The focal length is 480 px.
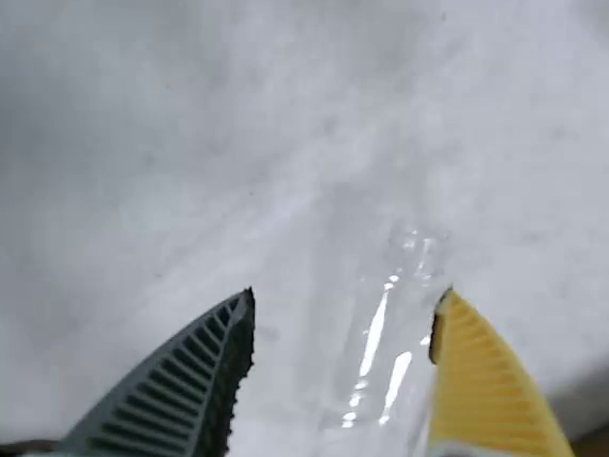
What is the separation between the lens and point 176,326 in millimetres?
193

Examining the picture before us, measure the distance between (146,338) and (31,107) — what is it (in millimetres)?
96

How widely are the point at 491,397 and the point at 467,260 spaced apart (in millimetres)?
100

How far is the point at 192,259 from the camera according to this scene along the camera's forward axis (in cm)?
18.2

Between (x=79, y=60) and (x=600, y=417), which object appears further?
(x=600, y=417)

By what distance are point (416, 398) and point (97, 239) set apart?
15.0 centimetres

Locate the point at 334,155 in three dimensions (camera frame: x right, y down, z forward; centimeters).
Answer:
(1.0, -2.5, 16.9)

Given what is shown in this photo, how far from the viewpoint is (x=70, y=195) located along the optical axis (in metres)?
0.170

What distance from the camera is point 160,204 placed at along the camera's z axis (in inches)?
6.82

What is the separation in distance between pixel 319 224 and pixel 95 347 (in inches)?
4.15

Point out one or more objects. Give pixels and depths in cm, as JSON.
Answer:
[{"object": "lone bottle", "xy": [387, 337], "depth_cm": 20.0}]

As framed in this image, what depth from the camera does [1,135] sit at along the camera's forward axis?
0.160 meters

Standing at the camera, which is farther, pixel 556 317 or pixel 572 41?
pixel 556 317

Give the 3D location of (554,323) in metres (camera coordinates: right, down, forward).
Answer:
(0.102, 0.039, 0.201)

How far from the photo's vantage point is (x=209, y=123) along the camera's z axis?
16.3cm

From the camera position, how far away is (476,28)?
155mm

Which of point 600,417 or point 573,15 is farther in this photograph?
point 600,417

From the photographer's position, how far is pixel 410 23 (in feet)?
0.504
